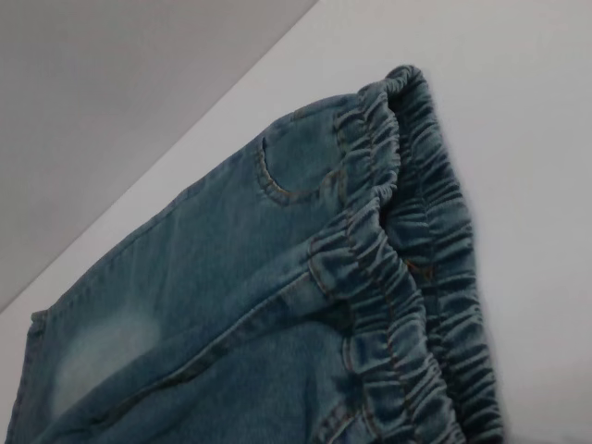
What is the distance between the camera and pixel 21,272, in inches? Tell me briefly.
27.1 inches from the camera.
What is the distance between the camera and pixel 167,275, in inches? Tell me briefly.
17.0 inches from the camera.
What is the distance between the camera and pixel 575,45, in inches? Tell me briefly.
10.2 inches from the camera.
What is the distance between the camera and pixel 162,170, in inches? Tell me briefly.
21.5 inches from the camera.
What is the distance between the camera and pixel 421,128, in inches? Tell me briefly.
11.7 inches from the camera.
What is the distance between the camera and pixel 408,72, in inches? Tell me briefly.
12.6 inches from the camera.
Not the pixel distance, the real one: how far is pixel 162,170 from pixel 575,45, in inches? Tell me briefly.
Estimated: 15.4 inches.
